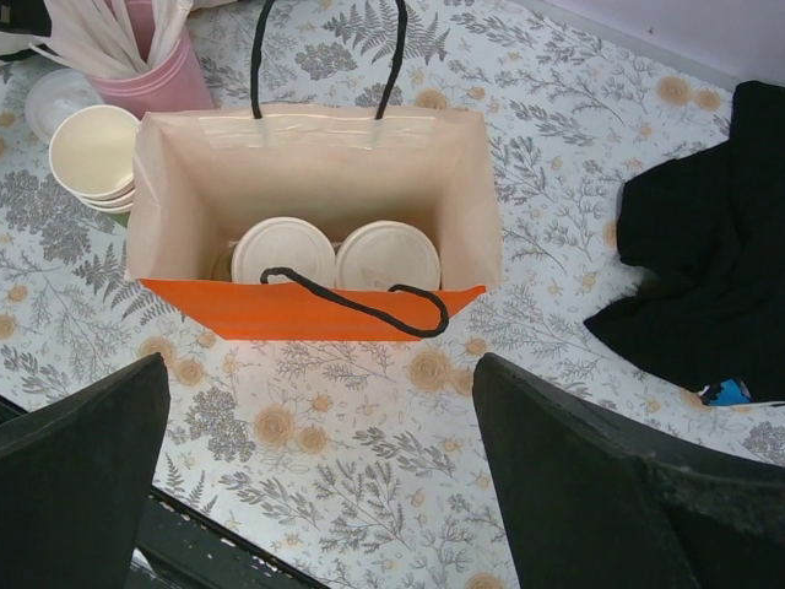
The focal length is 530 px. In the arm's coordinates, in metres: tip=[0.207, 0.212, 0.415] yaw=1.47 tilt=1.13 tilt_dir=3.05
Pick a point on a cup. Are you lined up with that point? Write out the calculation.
Cup: pixel (163, 91)
Spot straight below the gripper: (335, 417)
Offset right in the picture ≈ -0.155 m
Offset up in the picture ≈ 0.295 m
Picture right, in the arm's axes = (cos(yaw), sin(yaw)) = (cos(1.47), sin(1.47)) = (0.101, 0.995)
Picture up, in the arm's axes = (-sin(yaw), cos(yaw)) = (-0.995, 0.101)
Move = offset right · picture right + offset up · picture up = -0.155 · (0.101, 0.995) + 0.295 · (-0.995, 0.101) = (-0.309, -0.124) m
New position = tip + move = (0.207, 0.212) + (-0.309, -0.124) = (-0.102, 0.088) m
Distance to move = √((-0.309)² + (-0.124)²) = 0.333 m
Lined up (within 0.02 m)? 0.333 ≥ 0.02, so no
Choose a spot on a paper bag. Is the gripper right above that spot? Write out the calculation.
Paper bag: pixel (345, 168)
Spot straight below the gripper: (335, 417)
Offset right in the picture ≈ 0.012 m
Offset up in the picture ≈ 0.181 m
Picture right, in the arm's axes = (cos(yaw), sin(yaw)) = (cos(1.47), sin(1.47)) = (0.101, 0.995)
Picture up, in the arm's axes = (-sin(yaw), cos(yaw)) = (-0.995, 0.101)
Move = offset right · picture right + offset up · picture up = 0.012 · (0.101, 0.995) + 0.181 · (-0.995, 0.101) = (-0.179, 0.030) m
New position = tip + move = (0.207, 0.212) + (-0.179, 0.030) = (0.028, 0.242) m
Distance to move = √((-0.179)² + 0.030²) = 0.181 m
Lined up (within 0.02 m)? 0.181 ≥ 0.02, so no
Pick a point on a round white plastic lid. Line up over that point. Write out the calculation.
Round white plastic lid: pixel (283, 242)
Spot straight below the gripper: (335, 417)
Offset right in the picture ≈ -0.039 m
Offset up in the picture ≈ 0.137 m
Picture right, in the arm's axes = (cos(yaw), sin(yaw)) = (cos(1.47), sin(1.47)) = (0.101, 0.995)
Picture up, in the arm's axes = (-sin(yaw), cos(yaw)) = (-0.995, 0.101)
Move = offset right · picture right + offset up · picture up = -0.039 · (0.101, 0.995) + 0.137 · (-0.995, 0.101) = (-0.140, -0.025) m
New position = tip + move = (0.207, 0.212) + (-0.140, -0.025) = (0.067, 0.187) m
Distance to move = √((-0.140)² + (-0.025)²) = 0.142 m
Lined up already (within 0.02 m)? 0.142 ≥ 0.02, so no
